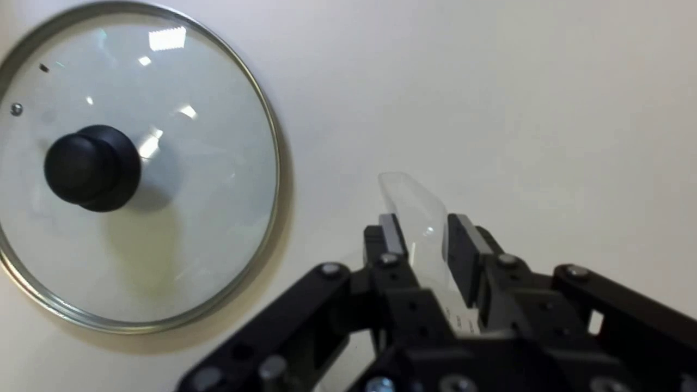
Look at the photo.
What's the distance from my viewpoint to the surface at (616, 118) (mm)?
approximately 278 mm
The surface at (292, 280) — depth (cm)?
approximately 30 cm
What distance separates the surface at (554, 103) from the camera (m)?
approximately 0.28 m
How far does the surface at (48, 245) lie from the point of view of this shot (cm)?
approximately 32 cm
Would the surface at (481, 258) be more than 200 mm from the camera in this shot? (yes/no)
no
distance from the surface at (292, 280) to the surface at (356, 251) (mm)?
approximately 54 mm
